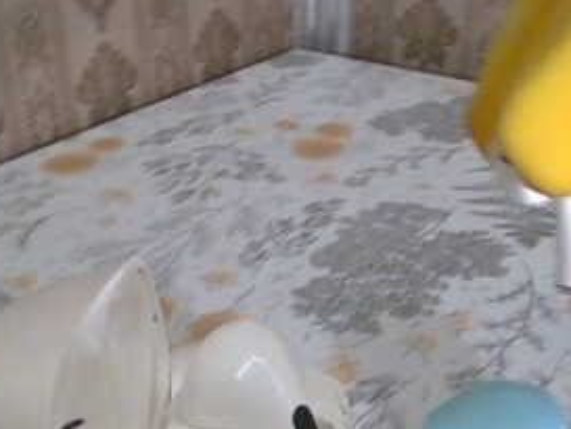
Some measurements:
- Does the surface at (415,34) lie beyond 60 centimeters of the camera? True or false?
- True.
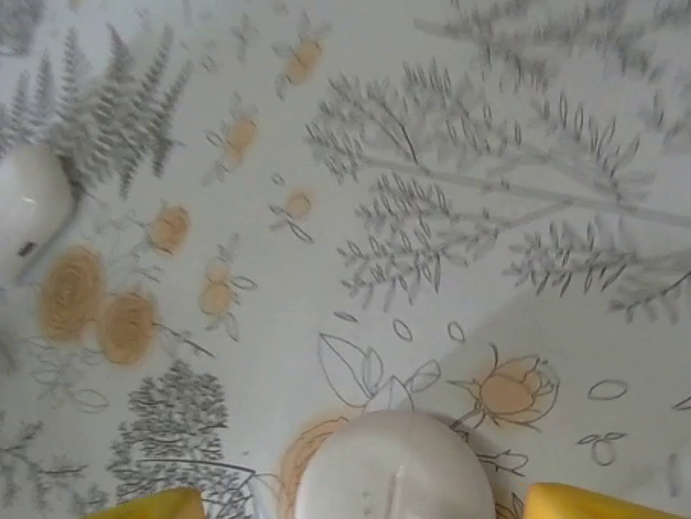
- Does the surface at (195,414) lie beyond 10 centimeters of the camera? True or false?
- True.
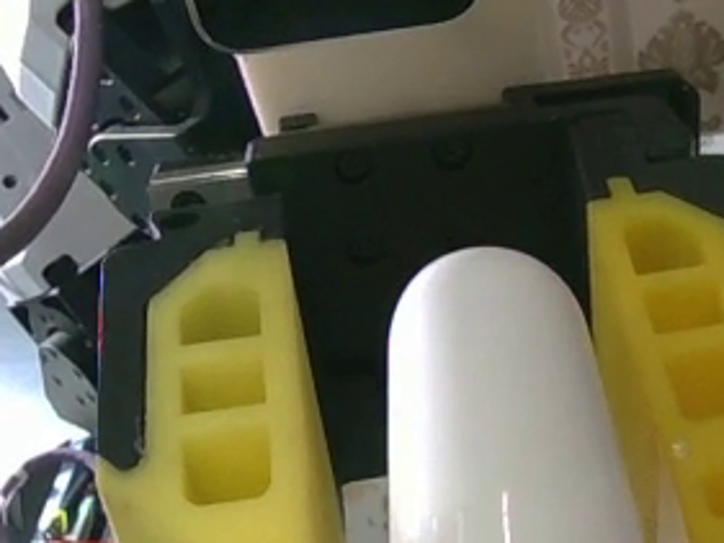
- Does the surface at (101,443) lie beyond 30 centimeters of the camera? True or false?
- False.
